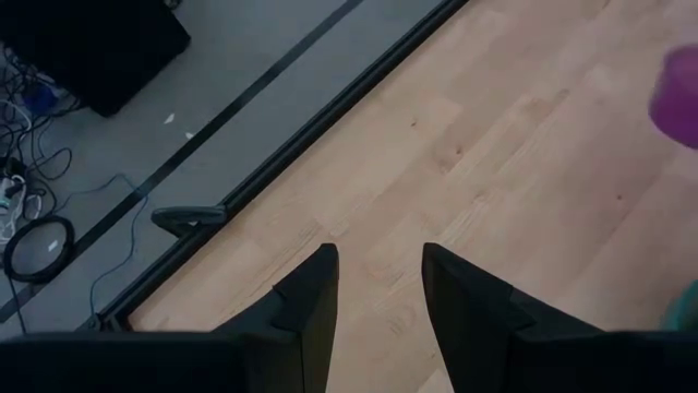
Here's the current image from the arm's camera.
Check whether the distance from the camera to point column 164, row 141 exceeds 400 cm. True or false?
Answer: False.
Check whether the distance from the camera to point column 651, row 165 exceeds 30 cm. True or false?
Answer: True.
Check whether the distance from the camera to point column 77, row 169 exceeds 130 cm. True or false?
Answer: True.
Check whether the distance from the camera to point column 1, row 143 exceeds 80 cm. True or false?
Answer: True.
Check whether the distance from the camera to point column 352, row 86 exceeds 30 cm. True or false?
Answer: True.
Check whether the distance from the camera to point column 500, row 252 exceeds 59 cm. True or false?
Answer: False.
